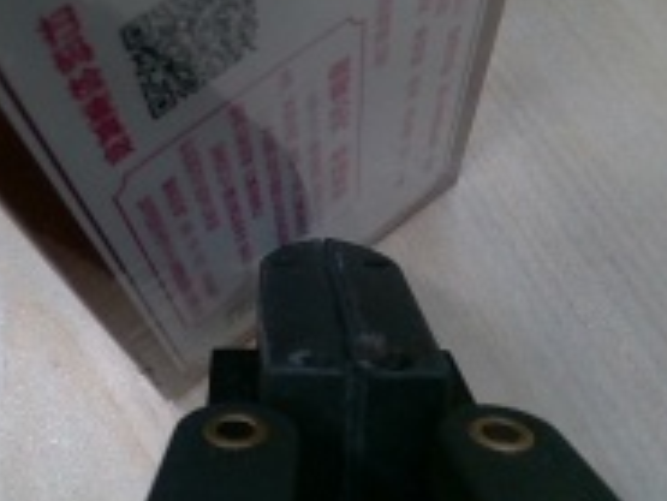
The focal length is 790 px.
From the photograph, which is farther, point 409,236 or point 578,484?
point 409,236

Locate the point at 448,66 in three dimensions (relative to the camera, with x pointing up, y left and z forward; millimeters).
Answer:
(22, -13, 94)

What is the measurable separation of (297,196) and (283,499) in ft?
0.142

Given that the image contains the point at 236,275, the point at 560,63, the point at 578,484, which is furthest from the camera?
the point at 560,63

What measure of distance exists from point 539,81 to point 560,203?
23mm

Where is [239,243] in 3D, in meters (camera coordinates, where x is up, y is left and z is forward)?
(0.001, 0.010, 0.082)

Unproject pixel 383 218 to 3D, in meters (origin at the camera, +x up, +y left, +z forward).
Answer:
(0.005, -0.007, 0.118)

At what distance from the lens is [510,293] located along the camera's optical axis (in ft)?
0.401

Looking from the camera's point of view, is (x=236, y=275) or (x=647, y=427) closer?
(x=236, y=275)

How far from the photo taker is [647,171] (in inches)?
5.07

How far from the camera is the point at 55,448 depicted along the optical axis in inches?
4.54

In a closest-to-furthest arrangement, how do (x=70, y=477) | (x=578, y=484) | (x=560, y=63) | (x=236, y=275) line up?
(x=578, y=484), (x=236, y=275), (x=70, y=477), (x=560, y=63)

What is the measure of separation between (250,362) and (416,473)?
0.070 ft

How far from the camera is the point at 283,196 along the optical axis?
93mm

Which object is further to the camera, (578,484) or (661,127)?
(661,127)

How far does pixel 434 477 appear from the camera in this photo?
0.231 feet

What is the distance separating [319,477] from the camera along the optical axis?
0.075 m

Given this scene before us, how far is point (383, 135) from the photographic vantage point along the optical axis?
9.7 centimetres

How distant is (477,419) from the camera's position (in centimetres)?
7.2

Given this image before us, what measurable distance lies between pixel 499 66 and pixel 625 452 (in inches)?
2.57

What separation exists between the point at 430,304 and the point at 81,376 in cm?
5.5

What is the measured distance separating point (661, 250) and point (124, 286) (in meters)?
0.082

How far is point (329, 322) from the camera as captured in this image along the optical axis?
0.261 feet
